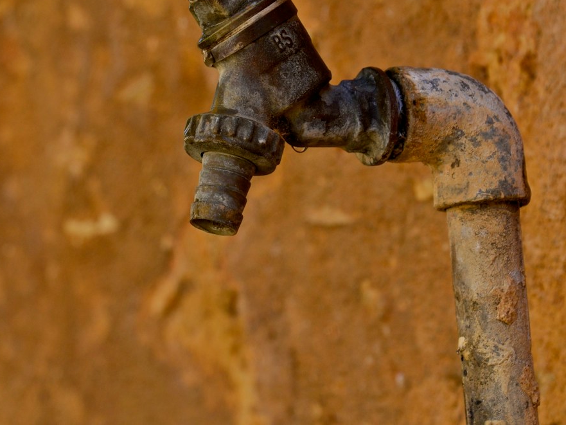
spatial distance the knurled collar nut at pixel (234,139) to the threaded hose nozzle at pixel (221,193): 0.7 inches.
gripper opening for the threaded hose nozzle at pixel (221,193): 0.6 inches.
the pipe elbow at pixel (460,138) span: 2.1 inches.
gripper opening for the pipe elbow at pixel (460,138): 1.5 inches.
the knurled collar nut at pixel (234,139) maximum length: 1.2 inches.
